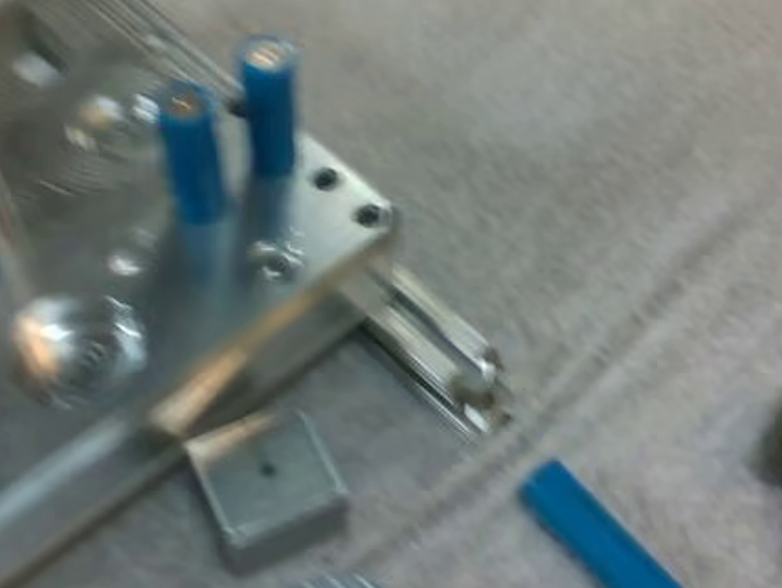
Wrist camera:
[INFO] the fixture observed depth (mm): 347
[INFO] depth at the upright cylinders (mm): 345
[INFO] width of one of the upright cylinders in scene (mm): 16
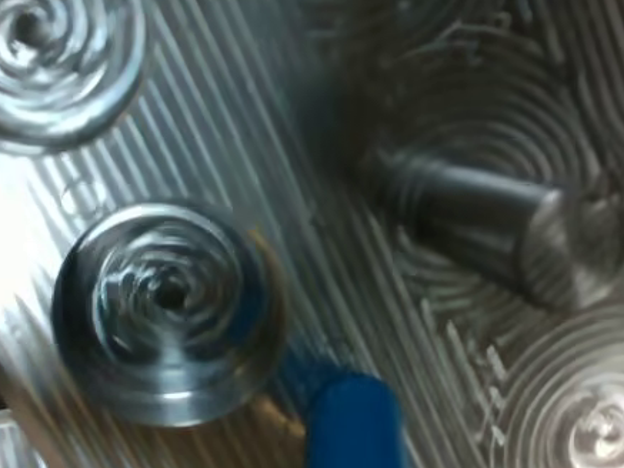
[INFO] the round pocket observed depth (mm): 157
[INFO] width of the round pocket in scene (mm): 40
